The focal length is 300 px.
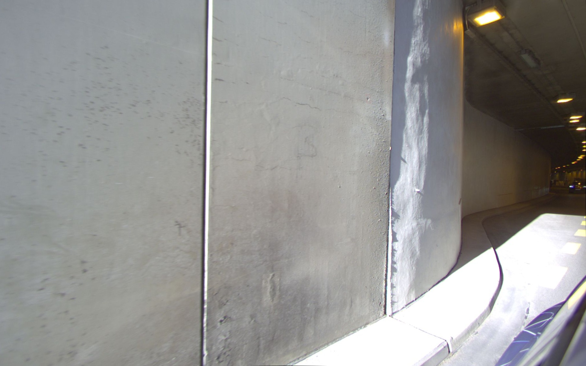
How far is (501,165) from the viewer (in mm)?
15718

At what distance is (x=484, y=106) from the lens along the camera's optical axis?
12.9 meters

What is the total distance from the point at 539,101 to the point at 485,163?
3.02 m

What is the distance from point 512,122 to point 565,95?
21.0ft

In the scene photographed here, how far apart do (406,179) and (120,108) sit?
2.84m

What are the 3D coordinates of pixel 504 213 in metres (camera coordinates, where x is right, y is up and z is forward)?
(9.46, -1.45, 13.33)

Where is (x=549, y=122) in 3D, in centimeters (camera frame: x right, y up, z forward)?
(1398, 296, 1624)

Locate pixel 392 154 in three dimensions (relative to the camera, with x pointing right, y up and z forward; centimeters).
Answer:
(107, 24, 312)

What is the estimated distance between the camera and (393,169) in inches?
125

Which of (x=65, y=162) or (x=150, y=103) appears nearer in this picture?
(x=65, y=162)

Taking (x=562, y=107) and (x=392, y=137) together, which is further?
(x=562, y=107)

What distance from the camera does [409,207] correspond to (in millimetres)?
3357

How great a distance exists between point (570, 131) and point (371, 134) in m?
24.0

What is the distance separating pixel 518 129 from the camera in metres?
18.1

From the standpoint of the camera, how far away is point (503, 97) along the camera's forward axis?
1145 centimetres

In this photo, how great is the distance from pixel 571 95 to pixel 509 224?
488cm

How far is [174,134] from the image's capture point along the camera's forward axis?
1.67 metres

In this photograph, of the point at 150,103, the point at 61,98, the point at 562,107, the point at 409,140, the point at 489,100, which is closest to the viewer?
the point at 61,98

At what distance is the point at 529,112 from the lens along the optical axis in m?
13.9

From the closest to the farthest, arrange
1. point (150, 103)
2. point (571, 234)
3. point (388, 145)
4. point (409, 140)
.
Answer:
point (150, 103)
point (388, 145)
point (409, 140)
point (571, 234)

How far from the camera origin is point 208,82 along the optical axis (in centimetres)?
184

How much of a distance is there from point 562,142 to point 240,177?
3314cm
